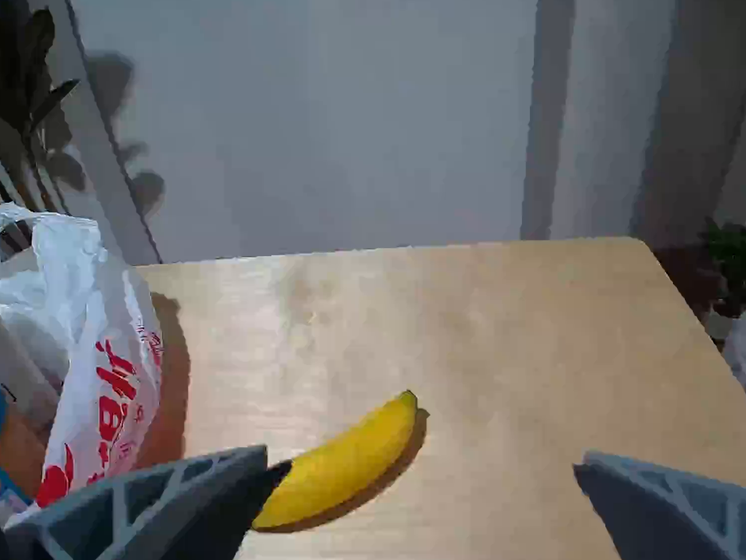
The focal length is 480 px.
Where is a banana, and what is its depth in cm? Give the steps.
Location: (346, 467)
Edges: (323, 443), (356, 498)
Size in the image = √((356 − 323)² + (498 − 443)²) = 64 px
Physical size ≈ 3.6 cm
Depth = focal length × physical size ÷ size in the image = 480 × 3.6 ÷ 64 = 27.0 cm
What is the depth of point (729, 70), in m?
1.41
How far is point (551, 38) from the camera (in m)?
1.35
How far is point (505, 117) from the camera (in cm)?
131.1
